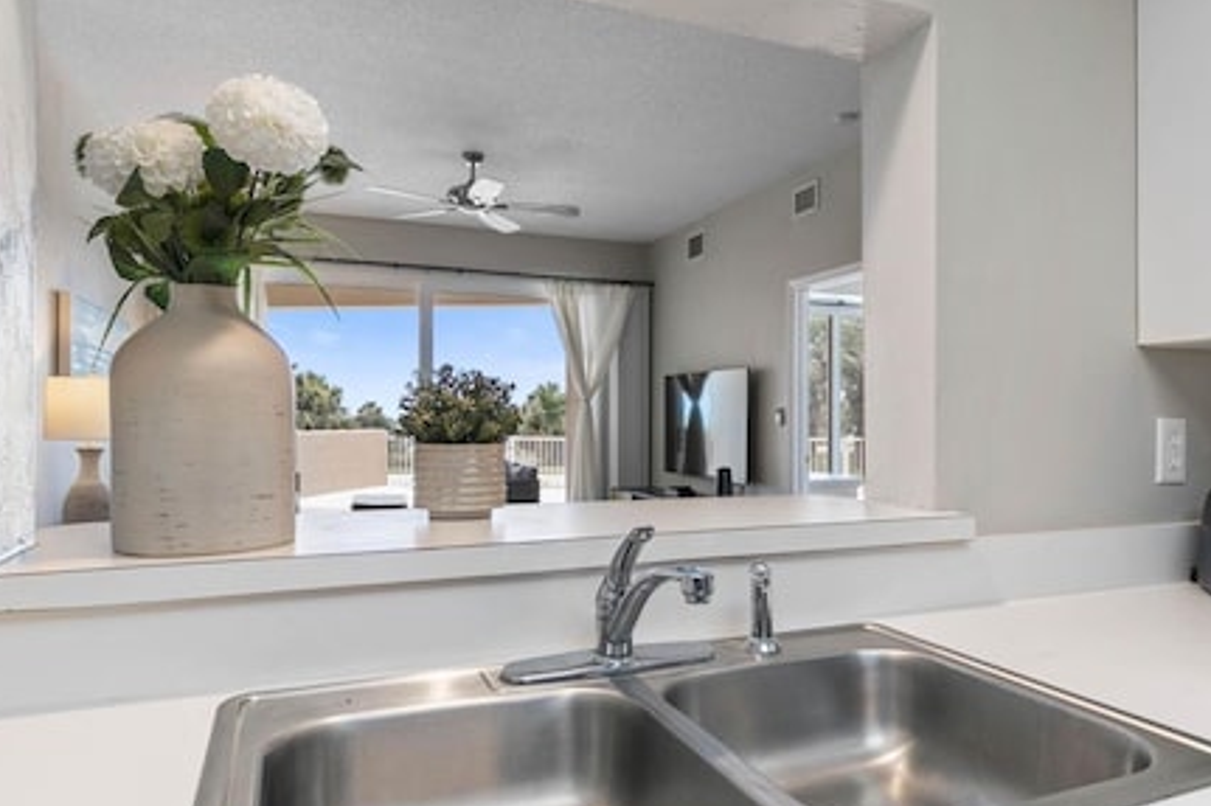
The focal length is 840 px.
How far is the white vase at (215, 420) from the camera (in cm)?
99.4
